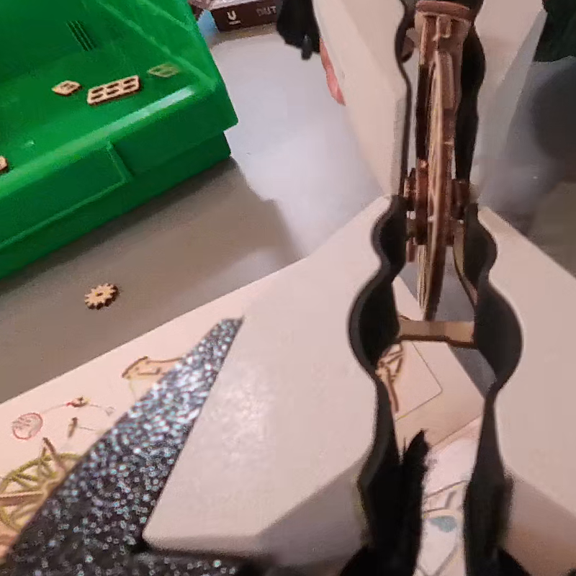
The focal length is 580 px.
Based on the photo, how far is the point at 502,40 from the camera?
14.9 centimetres

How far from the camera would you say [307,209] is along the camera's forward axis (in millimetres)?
304

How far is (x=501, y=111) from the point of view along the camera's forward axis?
0.487 ft

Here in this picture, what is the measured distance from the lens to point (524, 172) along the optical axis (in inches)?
10.48

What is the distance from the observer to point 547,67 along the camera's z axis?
32.1 cm

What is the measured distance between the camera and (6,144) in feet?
1.50

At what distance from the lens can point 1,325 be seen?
32.0 centimetres
